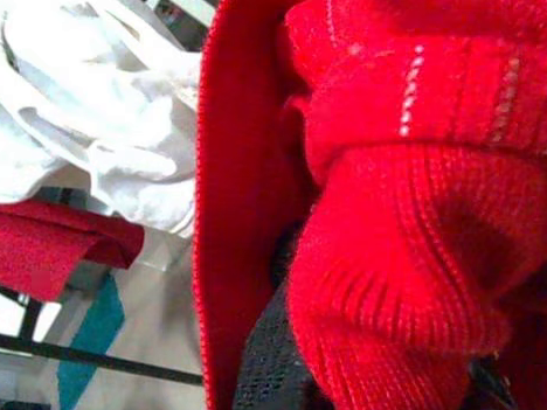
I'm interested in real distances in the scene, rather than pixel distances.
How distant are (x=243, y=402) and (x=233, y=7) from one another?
0.202 feet

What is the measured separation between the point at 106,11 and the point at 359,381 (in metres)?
0.335

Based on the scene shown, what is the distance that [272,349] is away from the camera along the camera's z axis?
2.45 inches

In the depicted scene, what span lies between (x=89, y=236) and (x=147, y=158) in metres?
0.207

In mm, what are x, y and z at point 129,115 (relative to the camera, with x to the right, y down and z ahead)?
(-110, -68, 370)

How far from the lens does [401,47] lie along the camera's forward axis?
5.1 centimetres

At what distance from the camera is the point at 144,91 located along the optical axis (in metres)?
0.372

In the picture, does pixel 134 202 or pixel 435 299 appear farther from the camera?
pixel 134 202

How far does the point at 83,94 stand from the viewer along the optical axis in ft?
1.198

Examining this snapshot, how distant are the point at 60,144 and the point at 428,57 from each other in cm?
35.5

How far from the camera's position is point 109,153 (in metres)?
0.367

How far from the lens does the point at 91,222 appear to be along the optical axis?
540 millimetres

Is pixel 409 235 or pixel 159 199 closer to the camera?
pixel 409 235

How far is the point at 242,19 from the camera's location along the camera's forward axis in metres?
0.081

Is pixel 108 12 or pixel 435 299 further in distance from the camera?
pixel 108 12

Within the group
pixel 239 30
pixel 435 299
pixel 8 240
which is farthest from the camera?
pixel 8 240

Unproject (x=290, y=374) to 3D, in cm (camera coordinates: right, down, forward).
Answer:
(0.2, 2.2, 6.0)

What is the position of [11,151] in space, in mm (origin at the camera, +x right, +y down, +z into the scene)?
(-198, -40, 372)

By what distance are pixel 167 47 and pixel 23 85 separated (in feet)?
0.360

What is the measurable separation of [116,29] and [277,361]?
1.037ft

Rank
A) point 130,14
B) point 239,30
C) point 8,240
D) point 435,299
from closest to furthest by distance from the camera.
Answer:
point 435,299, point 239,30, point 130,14, point 8,240

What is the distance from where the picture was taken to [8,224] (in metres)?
0.517

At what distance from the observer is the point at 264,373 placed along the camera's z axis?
2.41 inches
